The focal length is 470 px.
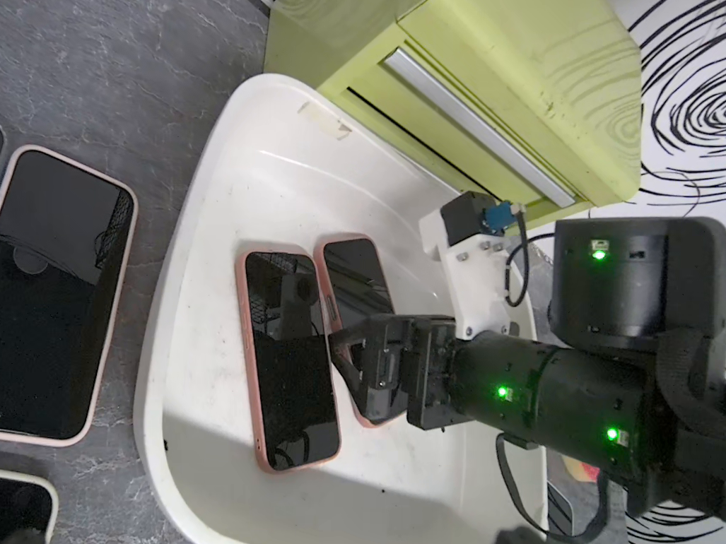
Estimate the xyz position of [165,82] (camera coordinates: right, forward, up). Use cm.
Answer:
(-14.8, 33.4, 13.3)

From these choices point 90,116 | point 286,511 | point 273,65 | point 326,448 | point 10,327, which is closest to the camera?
point 10,327

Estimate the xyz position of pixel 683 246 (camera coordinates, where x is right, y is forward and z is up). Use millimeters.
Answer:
(129, 229, 9)

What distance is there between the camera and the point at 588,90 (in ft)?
1.293

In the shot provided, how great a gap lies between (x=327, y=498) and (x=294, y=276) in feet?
0.513

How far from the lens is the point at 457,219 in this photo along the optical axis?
334mm

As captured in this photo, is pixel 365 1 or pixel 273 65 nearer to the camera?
pixel 365 1

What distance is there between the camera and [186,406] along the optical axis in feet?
0.930

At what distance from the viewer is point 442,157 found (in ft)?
1.437

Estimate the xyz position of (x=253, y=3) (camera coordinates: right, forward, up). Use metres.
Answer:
(-0.105, 0.436, 0.235)

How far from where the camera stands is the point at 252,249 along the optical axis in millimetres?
352

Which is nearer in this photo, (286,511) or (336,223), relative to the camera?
(286,511)

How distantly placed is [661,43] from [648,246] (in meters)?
0.381

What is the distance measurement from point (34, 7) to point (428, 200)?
319mm

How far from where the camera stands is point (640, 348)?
0.784 feet

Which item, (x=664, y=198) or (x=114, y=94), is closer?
(x=114, y=94)

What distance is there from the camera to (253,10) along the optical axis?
425 millimetres

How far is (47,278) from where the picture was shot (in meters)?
0.233

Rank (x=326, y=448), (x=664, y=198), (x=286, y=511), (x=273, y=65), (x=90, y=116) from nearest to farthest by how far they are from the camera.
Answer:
(x=90, y=116)
(x=286, y=511)
(x=326, y=448)
(x=273, y=65)
(x=664, y=198)

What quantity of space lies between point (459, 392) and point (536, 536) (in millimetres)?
221

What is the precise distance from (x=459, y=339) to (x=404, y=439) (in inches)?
5.74

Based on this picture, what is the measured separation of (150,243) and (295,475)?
18.2 cm

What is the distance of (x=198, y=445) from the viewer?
0.930 ft
